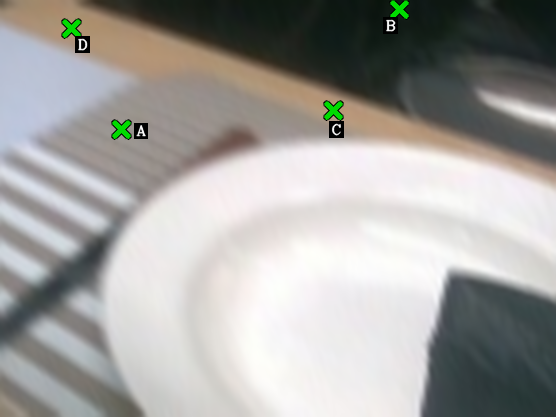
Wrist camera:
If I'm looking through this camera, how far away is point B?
184.7 centimetres.
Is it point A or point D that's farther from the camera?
Point D.
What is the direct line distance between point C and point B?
137.1 centimetres.
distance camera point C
53.4 centimetres.
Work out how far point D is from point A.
17.8 centimetres.
